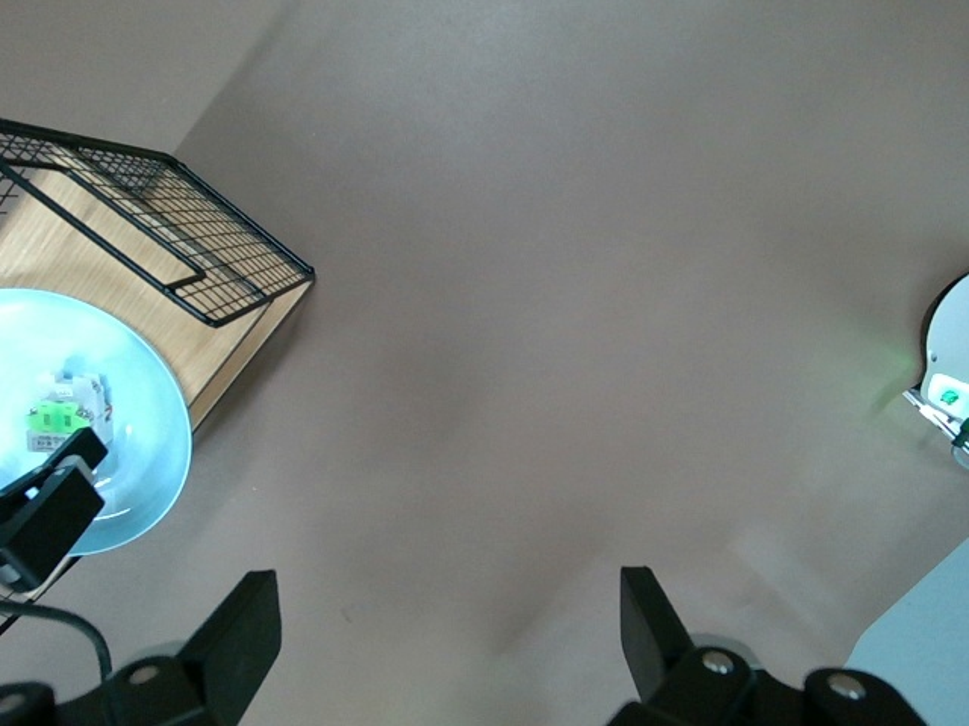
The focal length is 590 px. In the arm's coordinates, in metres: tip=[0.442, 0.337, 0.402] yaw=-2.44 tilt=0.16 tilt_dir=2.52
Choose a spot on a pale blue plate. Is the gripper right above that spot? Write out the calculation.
Pale blue plate: pixel (52, 333)
Where the gripper would land: (454, 312)
Offset right in the picture: about -0.257 m
Offset up in the picture: about 0.024 m, after correcting for the viewing angle (in raw pixels, the point is below the landing spot)
Picture right, in the arm's axes = (cos(yaw), sin(yaw)) = (cos(-2.44), sin(-2.44)) = (-0.764, -0.645)
Picture up, in the arm's axes = (-sin(yaw), cos(yaw)) = (0.645, -0.764)
Move = offset right * picture right + offset up * picture up = -0.257 * (-0.764, -0.645) + 0.024 * (0.645, -0.764) = (0.212, 0.147) m
Goal = tip + move = (0.442, 0.337) + (0.212, 0.147) = (0.654, 0.484) m
Length of the move = sqrt(0.212^2 + 0.147^2) = 0.258 m
Lined up (within 0.02 m)? 0.258 >= 0.02, so no
